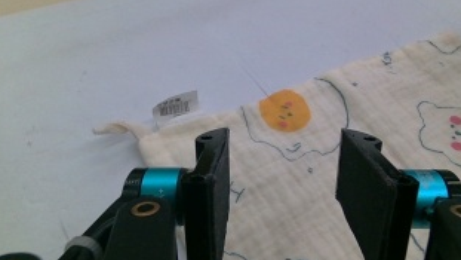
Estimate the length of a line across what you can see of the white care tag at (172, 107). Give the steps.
Actual size: about 3.1 cm
Endpoints: (153, 116), (197, 98)
Size in pixels = sqrt((197 - 153)^2 + (116 - 98)^2) = 48 px
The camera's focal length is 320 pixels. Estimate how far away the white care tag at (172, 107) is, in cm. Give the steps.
Distance from the camera = focal length * actual size / size in pixels = 320 * 3.1 / 48 = 20.7 cm
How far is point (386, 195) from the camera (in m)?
0.075
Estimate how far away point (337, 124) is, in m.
0.221
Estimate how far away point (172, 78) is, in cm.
23.1
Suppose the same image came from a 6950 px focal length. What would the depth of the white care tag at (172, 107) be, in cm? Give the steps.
Distance from the camera = focal length * actual size / size in pixels = 6950 * 3.1 / 48 = 448.9 cm
